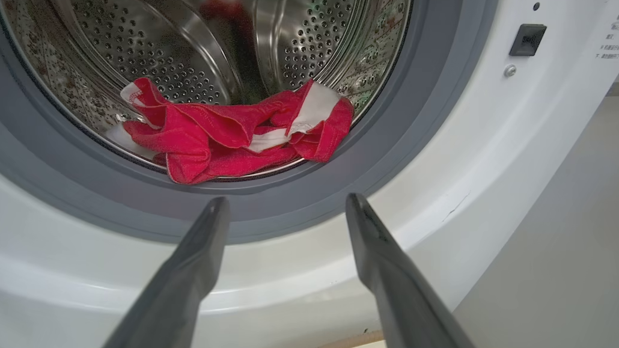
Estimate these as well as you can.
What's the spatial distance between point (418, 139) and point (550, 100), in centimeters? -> roughly 9.9 cm
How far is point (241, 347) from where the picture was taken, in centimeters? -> roughly 33.2 cm
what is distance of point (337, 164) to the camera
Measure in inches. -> roughly 10.1 in
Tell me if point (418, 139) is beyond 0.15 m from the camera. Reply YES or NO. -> YES
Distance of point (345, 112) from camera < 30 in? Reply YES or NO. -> YES
